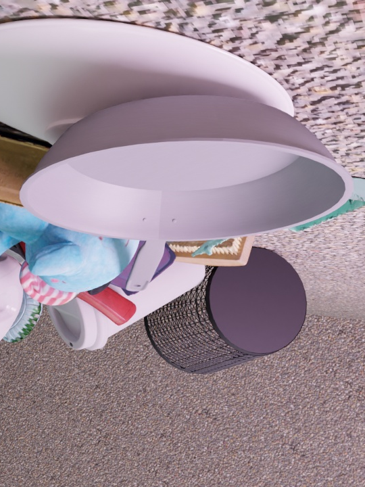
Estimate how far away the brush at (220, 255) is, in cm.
83.0
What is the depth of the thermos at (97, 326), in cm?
90.2
